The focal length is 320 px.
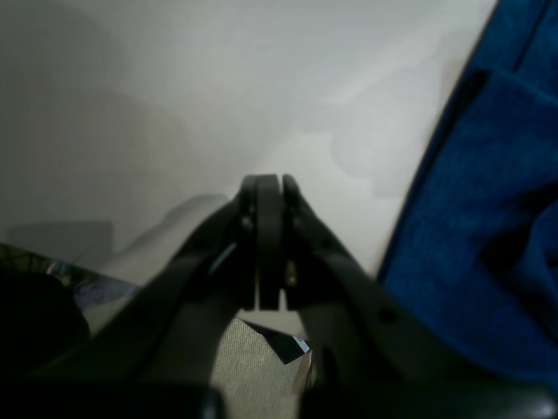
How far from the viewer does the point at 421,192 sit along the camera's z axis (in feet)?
0.491

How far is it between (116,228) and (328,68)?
124 mm

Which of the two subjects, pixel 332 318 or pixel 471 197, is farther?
pixel 471 197

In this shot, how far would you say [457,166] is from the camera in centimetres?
14.8

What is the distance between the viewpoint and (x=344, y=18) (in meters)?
0.146

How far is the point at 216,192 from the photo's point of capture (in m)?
0.148

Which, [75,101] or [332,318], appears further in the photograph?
[75,101]

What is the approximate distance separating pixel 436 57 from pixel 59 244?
197 mm

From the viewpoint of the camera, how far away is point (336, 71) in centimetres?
14.7

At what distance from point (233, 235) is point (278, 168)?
6.5cm

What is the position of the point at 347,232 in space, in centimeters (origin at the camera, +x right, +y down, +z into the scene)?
(3.3, 1.1, 15.2)

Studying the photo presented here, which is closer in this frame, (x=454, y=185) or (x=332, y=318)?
(x=332, y=318)

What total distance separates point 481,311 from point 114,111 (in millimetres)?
197

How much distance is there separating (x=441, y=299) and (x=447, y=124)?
0.271 feet

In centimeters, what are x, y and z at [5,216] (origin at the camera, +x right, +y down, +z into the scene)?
(-13.1, 0.3, 14.4)

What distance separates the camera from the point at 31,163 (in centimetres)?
14.3

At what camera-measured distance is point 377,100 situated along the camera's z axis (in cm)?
14.8

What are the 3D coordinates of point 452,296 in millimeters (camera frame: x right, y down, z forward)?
(82, 41, 153)

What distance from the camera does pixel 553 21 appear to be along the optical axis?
149 mm

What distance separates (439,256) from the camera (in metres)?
0.151

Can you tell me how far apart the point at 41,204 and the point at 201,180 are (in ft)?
0.254
